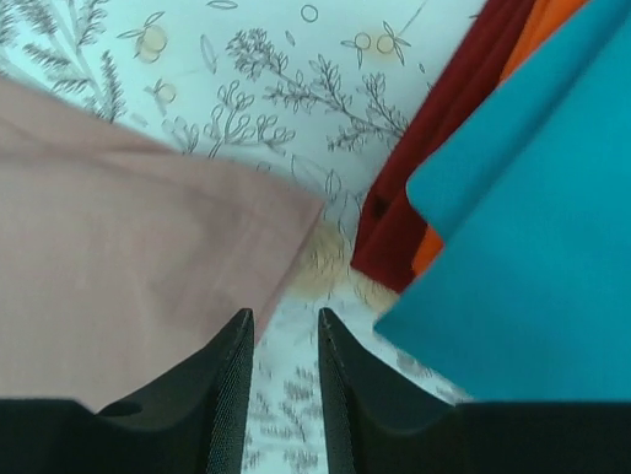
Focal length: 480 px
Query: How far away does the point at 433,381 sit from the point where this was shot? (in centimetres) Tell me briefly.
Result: Roughly 23.8 cm from the viewpoint.
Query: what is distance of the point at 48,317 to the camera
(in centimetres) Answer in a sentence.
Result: The camera is 22.0 cm from the point at 48,317.
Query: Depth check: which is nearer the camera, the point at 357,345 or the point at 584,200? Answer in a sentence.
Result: It's the point at 357,345.
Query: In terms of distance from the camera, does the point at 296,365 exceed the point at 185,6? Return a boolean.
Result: True
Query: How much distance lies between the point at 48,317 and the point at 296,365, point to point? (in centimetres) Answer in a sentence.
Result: The distance is about 12.1 cm.
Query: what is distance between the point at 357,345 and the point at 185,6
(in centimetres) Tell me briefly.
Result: Approximately 14.7 cm.
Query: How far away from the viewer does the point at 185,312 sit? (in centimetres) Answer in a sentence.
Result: It's 22.2 cm away.
